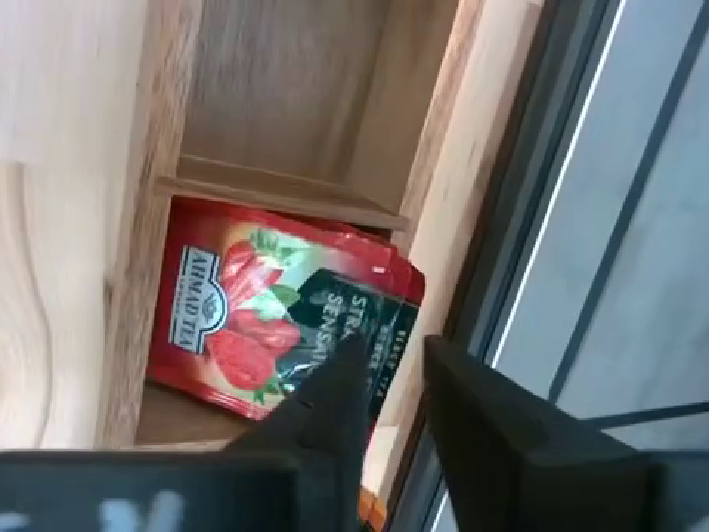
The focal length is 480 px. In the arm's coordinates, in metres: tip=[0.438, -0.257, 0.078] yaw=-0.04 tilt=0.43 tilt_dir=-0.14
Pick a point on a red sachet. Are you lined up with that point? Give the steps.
Red sachet: at (263, 328)
Where the gripper would land: (341, 298)
Error right in the picture ≈ -0.021 m
Error up in the picture ≈ -0.009 m
Picture right, in the arm's axes = (cos(yaw), sin(yaw)) = (cos(-0.04), sin(-0.04)) = (0.999, -0.040)
Picture up, in the arm's axes = (-sin(yaw), cos(yaw)) = (0.040, 0.999)
Move = error right × picture right + error up × picture up = -0.021 × (0.999, -0.040) + (-0.009) × (0.040, 0.999) = (-0.021, -0.008) m
Goal = tip + move = (0.438, -0.257) + (-0.021, -0.008) = (0.417, -0.265) m
Distance to move = √((-0.021)² + (-0.008)²) = 0.022 m
Lined up (within 0.02 m)? 0.022 ≥ 0.02, so no
